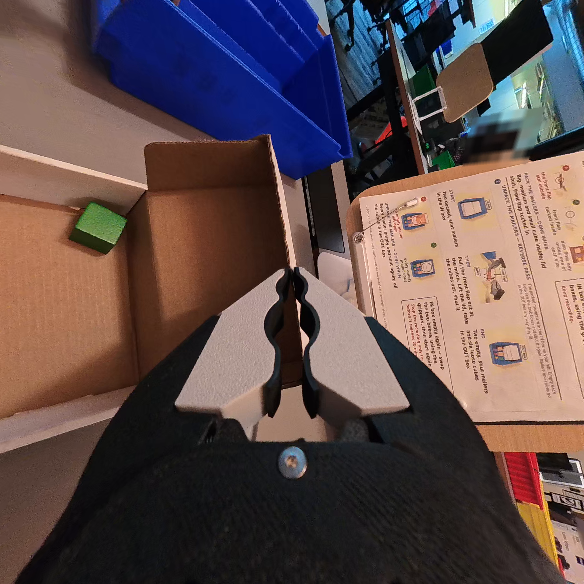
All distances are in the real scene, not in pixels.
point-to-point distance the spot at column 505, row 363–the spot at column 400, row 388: 0.303 metres.
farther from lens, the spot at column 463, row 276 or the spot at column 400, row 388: The spot at column 463, row 276.
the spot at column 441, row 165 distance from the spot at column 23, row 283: 2.115 metres.
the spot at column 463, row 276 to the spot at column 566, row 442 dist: 0.198 metres.
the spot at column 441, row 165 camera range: 1.675 metres.
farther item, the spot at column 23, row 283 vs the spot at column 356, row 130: The spot at column 356, row 130.
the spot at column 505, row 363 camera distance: 0.278 metres.
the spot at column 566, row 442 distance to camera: 0.258 metres.
